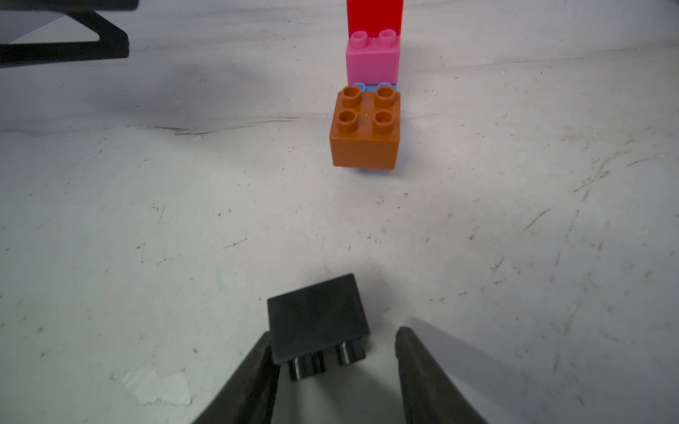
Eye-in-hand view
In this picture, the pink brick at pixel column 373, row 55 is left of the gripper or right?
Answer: right
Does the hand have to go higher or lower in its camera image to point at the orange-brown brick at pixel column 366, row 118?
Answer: up
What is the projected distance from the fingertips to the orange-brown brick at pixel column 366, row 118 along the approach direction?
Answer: 2.1 inches
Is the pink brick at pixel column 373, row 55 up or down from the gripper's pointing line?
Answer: up
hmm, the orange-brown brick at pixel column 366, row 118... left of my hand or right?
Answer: right
